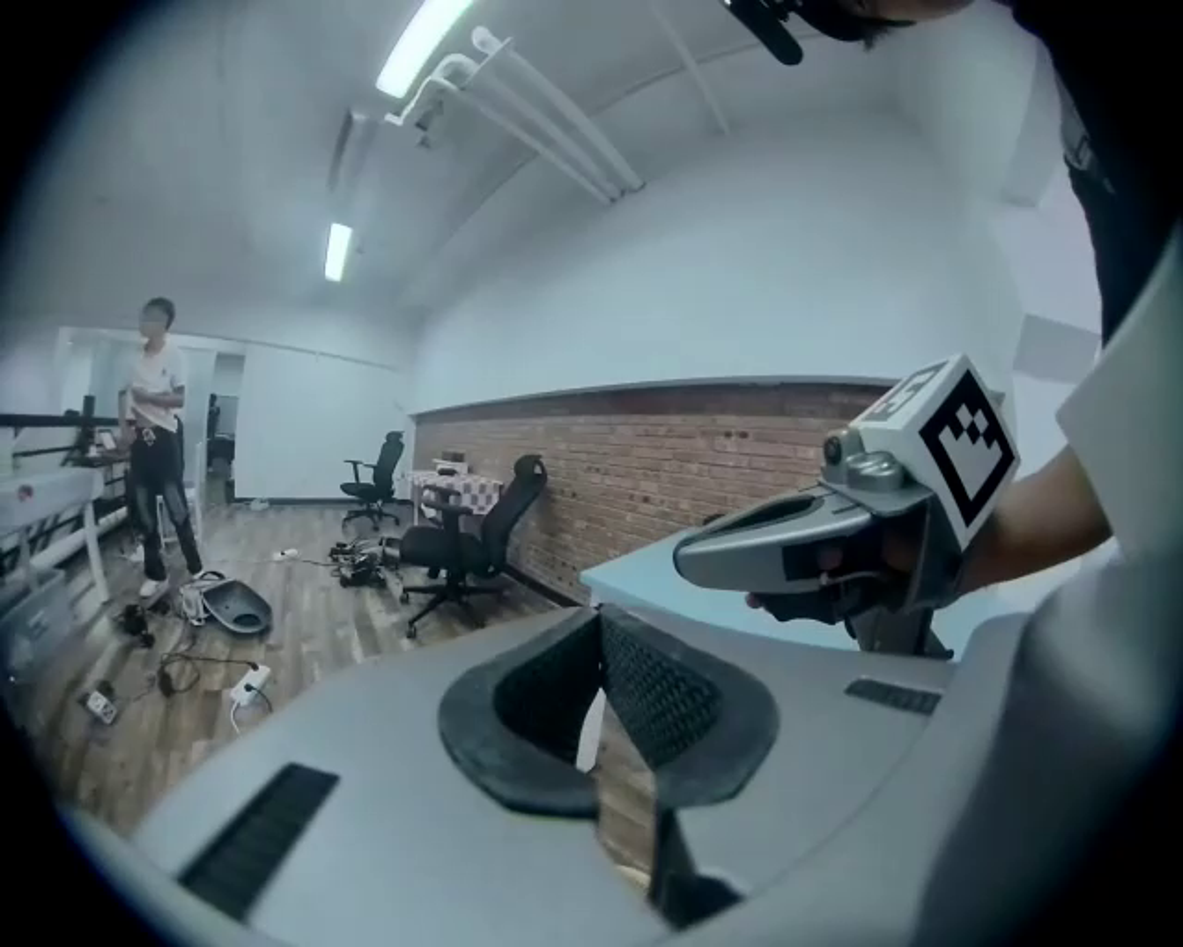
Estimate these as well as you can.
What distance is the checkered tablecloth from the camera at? 2089 mm
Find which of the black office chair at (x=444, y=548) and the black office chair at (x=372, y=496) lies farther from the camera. the black office chair at (x=372, y=496)
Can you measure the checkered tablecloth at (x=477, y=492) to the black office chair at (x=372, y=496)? 1799 mm
